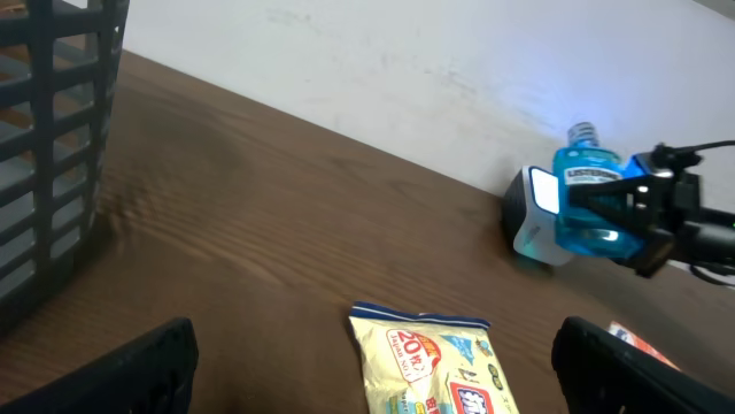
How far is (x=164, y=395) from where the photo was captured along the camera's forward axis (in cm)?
8.5

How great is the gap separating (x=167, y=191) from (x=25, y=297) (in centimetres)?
15.8

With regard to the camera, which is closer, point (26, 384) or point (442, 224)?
point (26, 384)

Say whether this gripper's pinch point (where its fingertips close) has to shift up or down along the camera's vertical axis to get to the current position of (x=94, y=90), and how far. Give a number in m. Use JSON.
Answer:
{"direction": "up", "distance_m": 0.091}

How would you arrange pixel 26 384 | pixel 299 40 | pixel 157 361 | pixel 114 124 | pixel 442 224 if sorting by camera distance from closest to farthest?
pixel 157 361 < pixel 26 384 < pixel 114 124 < pixel 442 224 < pixel 299 40

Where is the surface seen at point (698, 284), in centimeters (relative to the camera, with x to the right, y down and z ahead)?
(59.5, 13.8, 66.7)

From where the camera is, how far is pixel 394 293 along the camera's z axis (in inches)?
14.03

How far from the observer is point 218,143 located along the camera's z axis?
0.45m

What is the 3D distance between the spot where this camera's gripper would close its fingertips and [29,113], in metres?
0.17

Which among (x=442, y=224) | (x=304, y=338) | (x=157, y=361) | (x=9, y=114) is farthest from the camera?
(x=442, y=224)

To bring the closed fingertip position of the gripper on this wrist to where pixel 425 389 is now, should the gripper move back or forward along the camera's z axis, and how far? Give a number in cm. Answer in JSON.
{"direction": "forward", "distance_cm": 14.9}

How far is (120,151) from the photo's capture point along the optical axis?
37.2 cm

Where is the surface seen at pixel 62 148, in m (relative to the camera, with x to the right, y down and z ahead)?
(-0.153, -0.029, 0.183)

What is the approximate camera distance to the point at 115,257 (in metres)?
0.28

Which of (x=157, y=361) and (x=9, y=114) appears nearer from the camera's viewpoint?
(x=157, y=361)

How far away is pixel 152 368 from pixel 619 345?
0.10 meters

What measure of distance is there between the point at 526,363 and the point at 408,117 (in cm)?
38.4

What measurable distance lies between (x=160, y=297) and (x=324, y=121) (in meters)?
0.40

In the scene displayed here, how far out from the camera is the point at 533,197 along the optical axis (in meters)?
0.50

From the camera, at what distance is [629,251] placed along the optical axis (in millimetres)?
362

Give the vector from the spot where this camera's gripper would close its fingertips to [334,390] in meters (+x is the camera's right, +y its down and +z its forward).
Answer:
(-0.023, 0.093, 0.162)

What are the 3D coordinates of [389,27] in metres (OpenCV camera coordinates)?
(0.028, -0.254, 0.522)

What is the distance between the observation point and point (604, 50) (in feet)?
1.69

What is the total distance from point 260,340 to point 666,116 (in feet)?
2.10

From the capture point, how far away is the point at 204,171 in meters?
0.40

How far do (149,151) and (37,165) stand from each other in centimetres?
24.3

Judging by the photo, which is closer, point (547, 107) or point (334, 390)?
point (334, 390)
